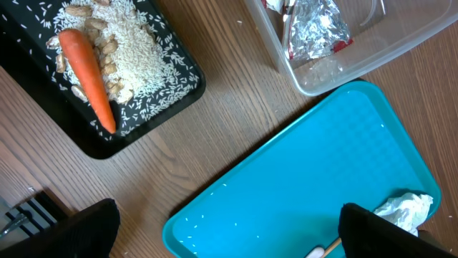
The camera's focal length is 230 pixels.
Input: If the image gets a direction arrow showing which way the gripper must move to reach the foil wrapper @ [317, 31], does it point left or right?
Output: right
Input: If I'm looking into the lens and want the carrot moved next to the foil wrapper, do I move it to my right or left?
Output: left
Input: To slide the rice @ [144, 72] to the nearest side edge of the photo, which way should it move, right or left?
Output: left
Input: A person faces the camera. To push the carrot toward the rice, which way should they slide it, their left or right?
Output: left
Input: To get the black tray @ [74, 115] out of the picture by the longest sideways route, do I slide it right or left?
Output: right
